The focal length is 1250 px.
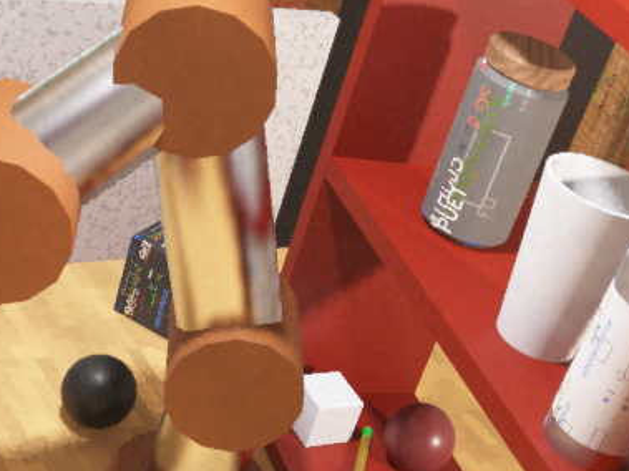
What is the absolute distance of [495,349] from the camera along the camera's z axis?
750 millimetres

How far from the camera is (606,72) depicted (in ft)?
9.34

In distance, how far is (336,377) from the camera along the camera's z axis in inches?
39.47

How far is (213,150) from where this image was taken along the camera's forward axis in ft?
2.31

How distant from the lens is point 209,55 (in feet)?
2.21

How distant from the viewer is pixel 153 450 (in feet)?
2.84

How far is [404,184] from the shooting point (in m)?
0.91

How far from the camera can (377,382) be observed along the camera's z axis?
3.496 ft

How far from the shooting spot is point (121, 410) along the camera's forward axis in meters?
0.93
